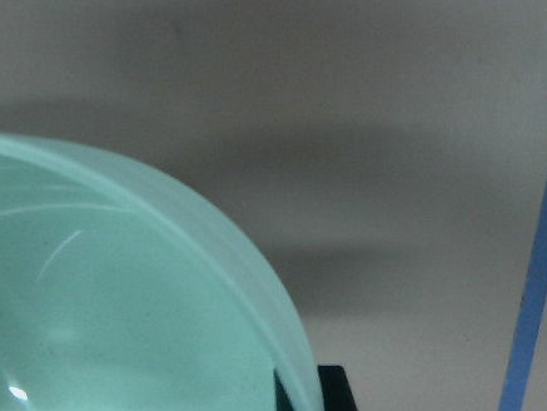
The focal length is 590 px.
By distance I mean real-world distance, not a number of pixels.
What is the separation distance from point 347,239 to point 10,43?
0.13 m

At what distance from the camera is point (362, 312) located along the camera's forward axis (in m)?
0.22

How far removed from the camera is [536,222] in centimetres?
21.2

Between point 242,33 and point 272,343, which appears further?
point 242,33

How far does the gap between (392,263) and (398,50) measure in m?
0.08

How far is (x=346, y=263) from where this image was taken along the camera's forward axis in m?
0.21

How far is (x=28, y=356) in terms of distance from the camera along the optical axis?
19.2 cm

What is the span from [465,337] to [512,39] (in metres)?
0.11

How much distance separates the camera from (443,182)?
0.21 metres

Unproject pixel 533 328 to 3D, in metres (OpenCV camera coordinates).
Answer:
(0.100, 0.047, 0.226)

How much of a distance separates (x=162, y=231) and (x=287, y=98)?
64mm

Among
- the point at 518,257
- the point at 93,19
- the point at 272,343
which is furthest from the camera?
the point at 518,257

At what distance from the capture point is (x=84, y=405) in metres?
0.19

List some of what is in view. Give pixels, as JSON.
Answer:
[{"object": "green bowl", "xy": [49, 316]}]

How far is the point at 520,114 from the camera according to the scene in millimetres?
201

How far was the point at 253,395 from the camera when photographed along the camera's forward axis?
7.03 inches

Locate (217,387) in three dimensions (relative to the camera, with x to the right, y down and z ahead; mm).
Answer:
(-18, 57, 185)
